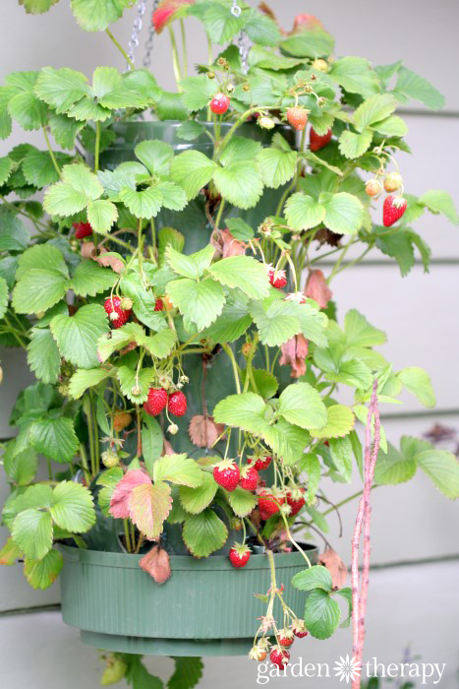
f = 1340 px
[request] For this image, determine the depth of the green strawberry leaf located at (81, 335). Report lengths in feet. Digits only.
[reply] 4.9
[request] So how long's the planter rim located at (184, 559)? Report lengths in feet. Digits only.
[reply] 0.9
